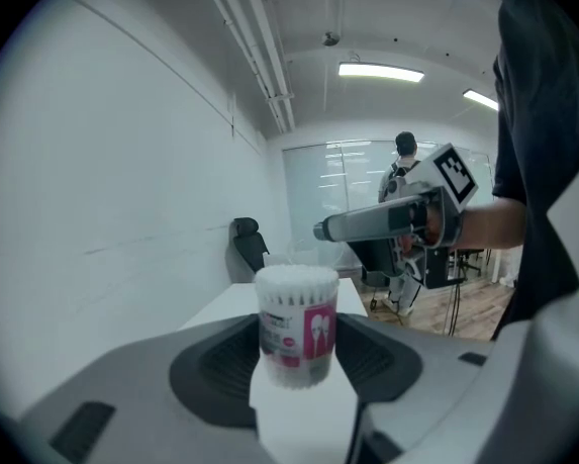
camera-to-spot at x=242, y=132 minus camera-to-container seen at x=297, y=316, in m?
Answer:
1.61 m.
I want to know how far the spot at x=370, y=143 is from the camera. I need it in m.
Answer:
2.47 m.
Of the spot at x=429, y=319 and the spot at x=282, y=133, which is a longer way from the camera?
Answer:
The spot at x=282, y=133.
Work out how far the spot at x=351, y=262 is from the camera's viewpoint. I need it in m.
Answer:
2.73 m.
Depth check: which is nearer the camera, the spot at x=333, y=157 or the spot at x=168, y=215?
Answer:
The spot at x=168, y=215.
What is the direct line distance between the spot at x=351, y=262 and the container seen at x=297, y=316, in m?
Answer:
2.95 m.
